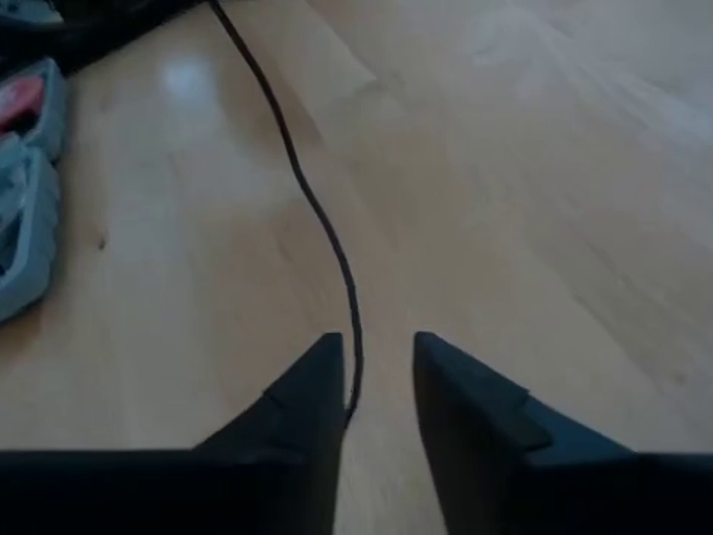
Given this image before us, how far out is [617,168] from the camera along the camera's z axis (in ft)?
0.630

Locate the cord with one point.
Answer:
[326,223]

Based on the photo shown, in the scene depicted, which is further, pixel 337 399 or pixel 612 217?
pixel 612 217

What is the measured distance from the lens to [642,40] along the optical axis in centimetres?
22.8

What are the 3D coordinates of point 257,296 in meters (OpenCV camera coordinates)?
(-0.043, 0.013, 0.208)

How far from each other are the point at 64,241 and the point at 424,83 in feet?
0.728

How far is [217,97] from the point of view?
311 mm

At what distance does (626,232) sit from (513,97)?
0.295ft

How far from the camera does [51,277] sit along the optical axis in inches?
10.10

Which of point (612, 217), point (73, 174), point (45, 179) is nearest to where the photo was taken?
point (612, 217)

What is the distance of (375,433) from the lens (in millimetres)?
160

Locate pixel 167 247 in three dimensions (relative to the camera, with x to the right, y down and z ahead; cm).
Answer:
(-9.7, -1.0, 24.3)

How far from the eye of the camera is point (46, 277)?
24.2 cm

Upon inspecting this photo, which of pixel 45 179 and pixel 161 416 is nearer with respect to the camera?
pixel 161 416

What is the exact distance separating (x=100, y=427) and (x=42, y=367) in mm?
56

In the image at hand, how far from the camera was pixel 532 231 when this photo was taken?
187mm

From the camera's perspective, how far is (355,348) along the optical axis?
0.180 meters

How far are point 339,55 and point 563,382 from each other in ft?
0.757
